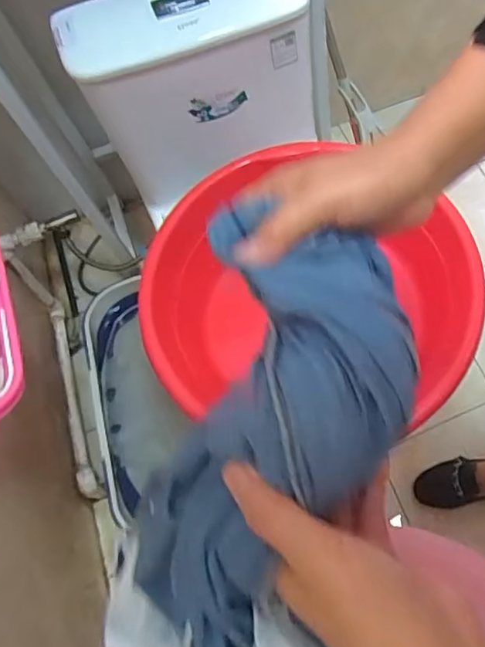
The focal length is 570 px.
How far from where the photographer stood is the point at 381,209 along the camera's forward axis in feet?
1.01

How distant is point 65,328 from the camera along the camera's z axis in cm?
145.7

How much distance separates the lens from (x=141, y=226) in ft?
5.51

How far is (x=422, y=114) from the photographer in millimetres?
303

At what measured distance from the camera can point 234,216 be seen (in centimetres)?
32.4

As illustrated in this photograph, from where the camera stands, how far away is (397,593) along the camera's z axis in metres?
0.26

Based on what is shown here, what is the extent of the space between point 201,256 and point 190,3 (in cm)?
39.0

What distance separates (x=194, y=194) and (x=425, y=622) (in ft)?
2.34

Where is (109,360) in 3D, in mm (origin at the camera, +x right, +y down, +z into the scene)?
(-273, 60, 1336)

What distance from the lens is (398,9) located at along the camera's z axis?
4.326ft

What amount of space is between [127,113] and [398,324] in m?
0.74

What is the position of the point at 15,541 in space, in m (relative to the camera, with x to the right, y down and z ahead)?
(-0.346, 0.329, 1.049)

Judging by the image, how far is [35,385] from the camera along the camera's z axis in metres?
1.39

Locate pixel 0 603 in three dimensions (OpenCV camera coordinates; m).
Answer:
(-0.333, 0.386, 0.965)

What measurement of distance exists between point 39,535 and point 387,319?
1.00m

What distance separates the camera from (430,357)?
2.365 feet
